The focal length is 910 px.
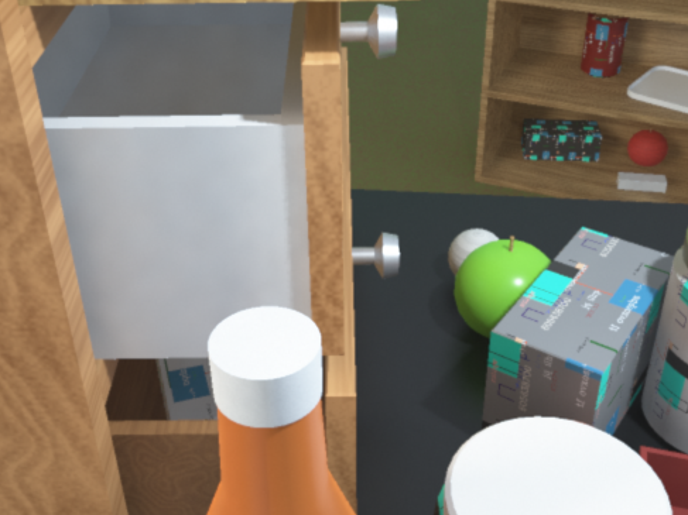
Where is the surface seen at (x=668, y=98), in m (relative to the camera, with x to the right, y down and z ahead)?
(0.646, -0.317, 1.803)

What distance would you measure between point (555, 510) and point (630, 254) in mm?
257

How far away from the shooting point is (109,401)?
52.9cm

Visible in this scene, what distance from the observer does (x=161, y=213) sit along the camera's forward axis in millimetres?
314

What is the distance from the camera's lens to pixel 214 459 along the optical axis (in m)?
0.38

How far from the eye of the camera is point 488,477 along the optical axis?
12.77 inches

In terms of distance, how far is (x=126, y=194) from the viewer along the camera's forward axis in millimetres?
310

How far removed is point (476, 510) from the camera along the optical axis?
0.31 meters

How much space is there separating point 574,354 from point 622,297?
6.0cm

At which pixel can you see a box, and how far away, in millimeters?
[579,335], 474 millimeters

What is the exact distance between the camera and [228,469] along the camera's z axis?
0.845 ft

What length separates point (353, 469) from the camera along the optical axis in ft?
1.26

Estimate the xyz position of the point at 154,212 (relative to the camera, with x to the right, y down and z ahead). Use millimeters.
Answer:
(-65, -16, 314)
